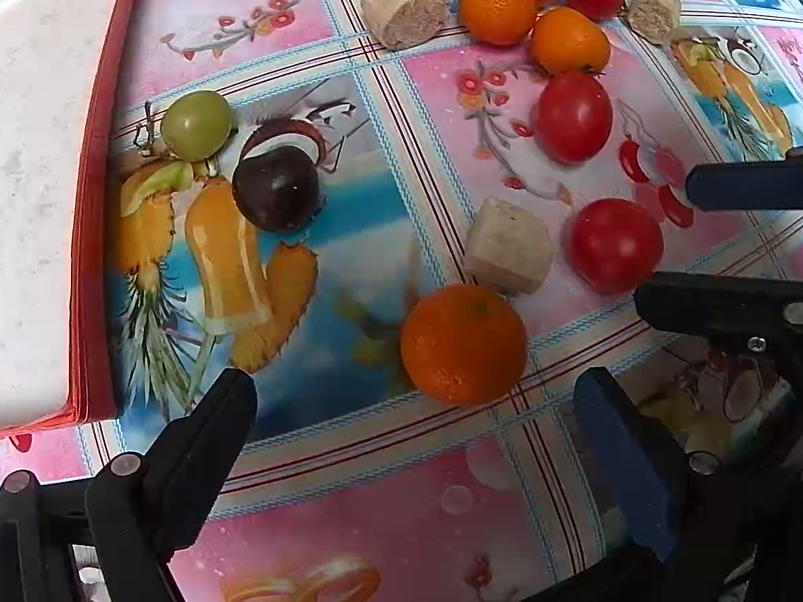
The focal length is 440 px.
Which way, left or right in the image, would the orange at pixel 461,338 be shoved if the green fruit at pixel 196,124 were pushed straight into it?
Answer:
Right.
Suppose you trimmed away the left half of the picture. Would most of the green fruit at pixel 196,124 remain?
Answer:
No.
